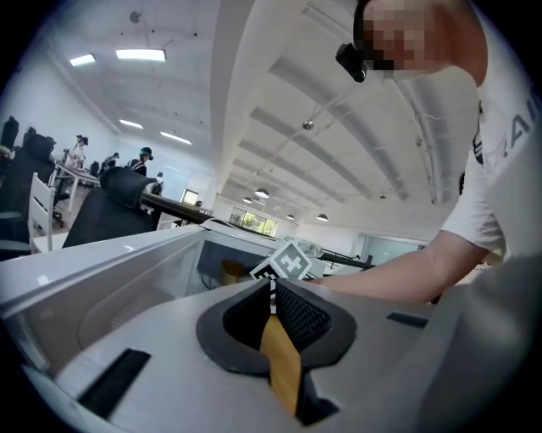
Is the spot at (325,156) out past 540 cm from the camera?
no
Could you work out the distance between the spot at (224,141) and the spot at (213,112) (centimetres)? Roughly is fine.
77 cm
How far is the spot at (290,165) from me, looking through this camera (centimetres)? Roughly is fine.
464 cm
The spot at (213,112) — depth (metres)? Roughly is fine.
1.23 m
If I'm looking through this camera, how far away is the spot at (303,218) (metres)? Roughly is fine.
6.59 m
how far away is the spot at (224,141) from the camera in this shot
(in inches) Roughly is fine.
78 in
